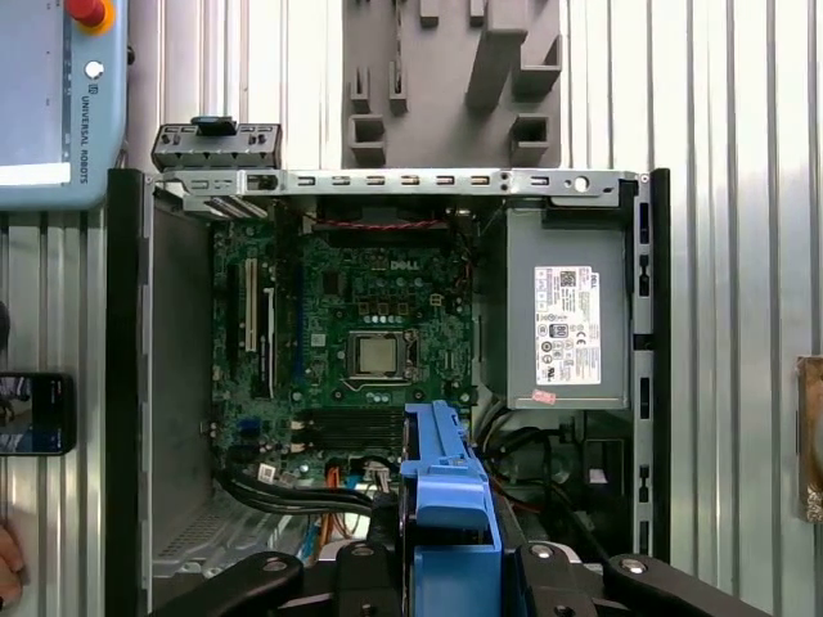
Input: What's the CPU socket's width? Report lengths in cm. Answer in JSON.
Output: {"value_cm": 4.6}
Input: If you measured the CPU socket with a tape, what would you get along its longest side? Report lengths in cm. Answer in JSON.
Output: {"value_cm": 6.6}
